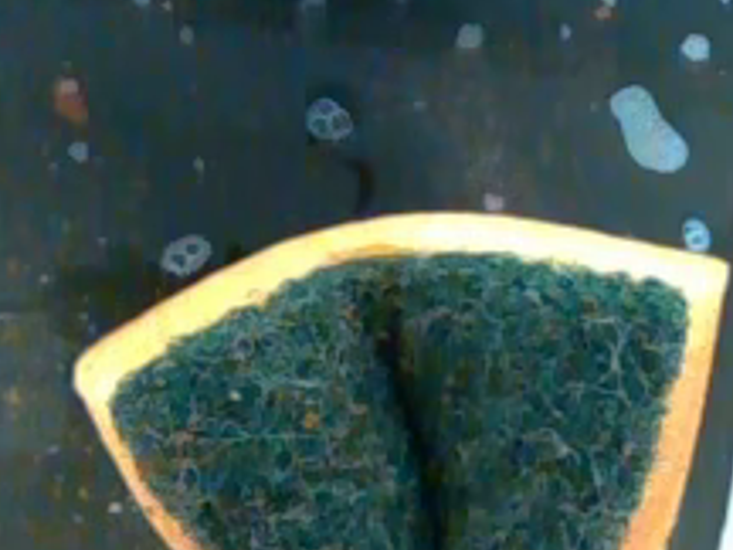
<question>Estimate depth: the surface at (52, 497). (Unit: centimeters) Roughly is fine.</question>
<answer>That's 17 cm.</answer>
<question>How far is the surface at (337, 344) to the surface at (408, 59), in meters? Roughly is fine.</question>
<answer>0.10 m</answer>
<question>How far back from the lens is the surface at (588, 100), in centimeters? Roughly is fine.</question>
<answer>Depth: 19 cm.</answer>
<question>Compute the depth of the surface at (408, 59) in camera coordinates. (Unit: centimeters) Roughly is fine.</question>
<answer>Its depth is about 18 cm.</answer>
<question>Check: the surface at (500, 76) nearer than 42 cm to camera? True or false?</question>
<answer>true</answer>
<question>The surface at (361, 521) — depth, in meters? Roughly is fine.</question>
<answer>0.09 m from the camera.</answer>
